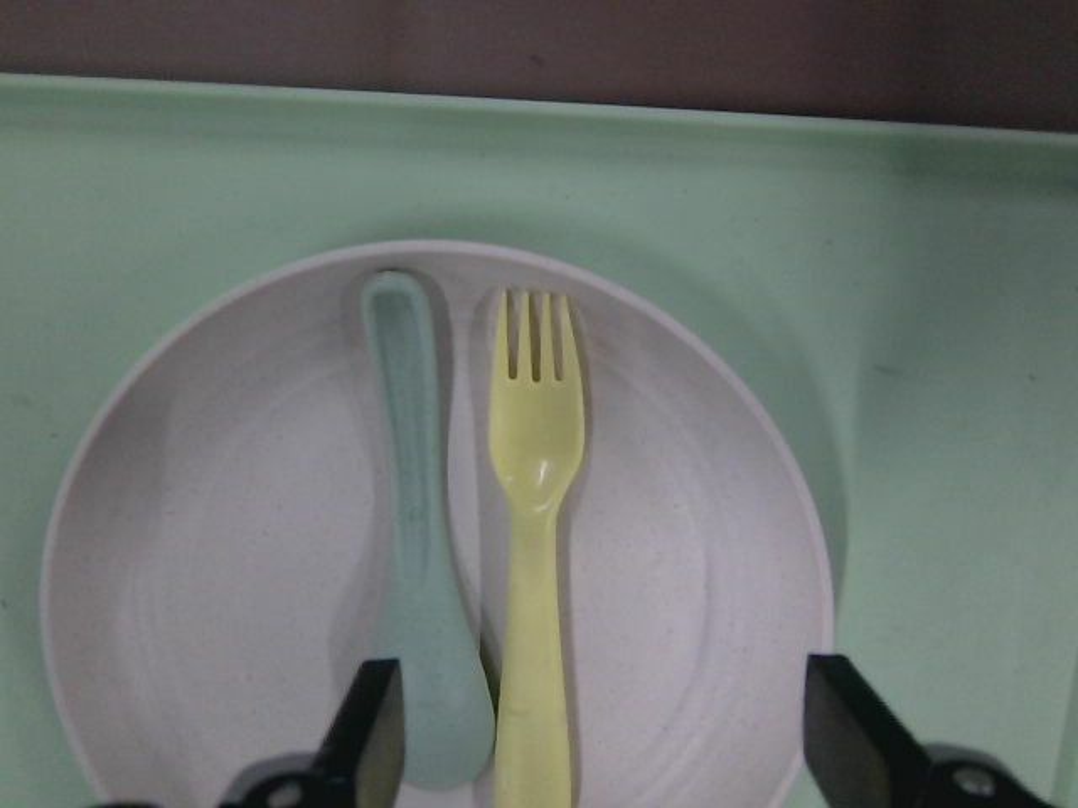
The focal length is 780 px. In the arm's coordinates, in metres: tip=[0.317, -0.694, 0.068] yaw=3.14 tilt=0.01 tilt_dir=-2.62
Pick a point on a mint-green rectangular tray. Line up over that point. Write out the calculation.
Mint-green rectangular tray: at (878, 270)
Spot straight below the gripper: (581, 584)
Gap right in the image ≈ 0.082 m
Gap up in the image ≈ 0.086 m
Image right, in the arm's axes = (cos(yaw), sin(yaw)) = (cos(3.14), sin(3.14)) = (-1.000, 0.002)
Image up, in the arm's axes = (-sin(yaw), cos(yaw)) = (-0.002, -1.000)
Move = gap right × image right + gap up × image up = 0.082 × (-1.000, 0.002) + 0.086 × (-0.002, -1.000) = (-0.082, -0.086) m
Target = tip + move = (0.317, -0.694) + (-0.082, -0.086) = (0.235, -0.780) m
Distance to move = √((-0.082)² + (-0.086)²) = 0.119 m
Lined up to begin with (within 0.02 m)? 0.119 ≥ 0.02, so no
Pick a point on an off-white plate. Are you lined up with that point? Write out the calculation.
Off-white plate: at (219, 531)
Spot straight below the gripper: (581, 584)
Gap right in the image ≈ -0.100 m
Gap up in the image ≈ 0.019 m
Image right, in the arm's axes = (cos(yaw), sin(yaw)) = (cos(3.14), sin(3.14)) = (-1.000, 0.002)
Image up, in the arm's axes = (-sin(yaw), cos(yaw)) = (-0.002, -1.000)
Move = gap right × image right + gap up × image up = -0.100 × (-1.000, 0.002) + 0.019 × (-0.002, -1.000) = (0.100, -0.019) m
Target = tip + move = (0.317, -0.694) + (0.100, -0.019) = (0.417, -0.713) m
Distance to move = √(0.100² + (-0.019)²) = 0.102 m
Lined up (within 0.02 m)? 0.102 ≥ 0.02, so no
